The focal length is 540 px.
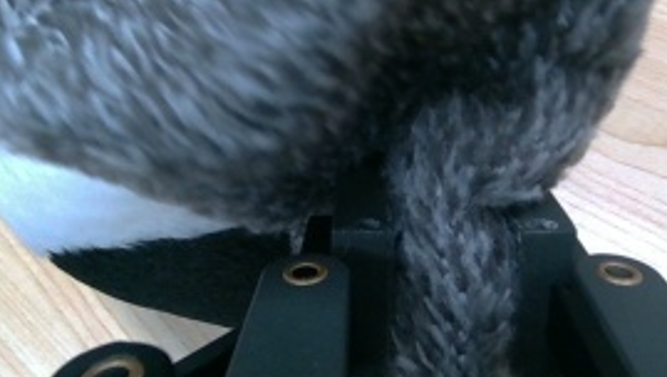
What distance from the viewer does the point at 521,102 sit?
75mm

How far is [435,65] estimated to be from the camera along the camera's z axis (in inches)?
2.95

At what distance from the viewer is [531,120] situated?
0.07 m

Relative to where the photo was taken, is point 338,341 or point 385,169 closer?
point 338,341

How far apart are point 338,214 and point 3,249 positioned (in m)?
0.19

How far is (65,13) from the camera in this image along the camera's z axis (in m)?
0.08

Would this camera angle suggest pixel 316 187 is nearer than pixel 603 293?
No

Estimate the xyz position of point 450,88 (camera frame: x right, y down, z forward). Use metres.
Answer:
(0.017, -0.015, 0.078)

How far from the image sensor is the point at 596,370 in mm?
61

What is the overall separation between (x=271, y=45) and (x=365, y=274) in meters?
0.03

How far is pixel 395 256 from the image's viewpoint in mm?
78

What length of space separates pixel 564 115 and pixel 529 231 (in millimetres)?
18

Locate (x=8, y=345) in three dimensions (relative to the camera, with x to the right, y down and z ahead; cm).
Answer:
(-11.5, 5.6, 20.7)

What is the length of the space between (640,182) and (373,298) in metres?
0.13

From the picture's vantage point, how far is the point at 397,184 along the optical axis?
0.268 ft

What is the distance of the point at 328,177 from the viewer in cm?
8.9

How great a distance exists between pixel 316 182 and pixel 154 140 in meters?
0.03

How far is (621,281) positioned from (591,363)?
0.039 feet

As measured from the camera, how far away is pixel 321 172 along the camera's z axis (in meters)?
0.09

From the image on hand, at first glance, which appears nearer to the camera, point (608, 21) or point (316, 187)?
point (608, 21)

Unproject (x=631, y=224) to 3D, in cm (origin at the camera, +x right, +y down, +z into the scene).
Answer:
(9.4, 1.2, 16.3)
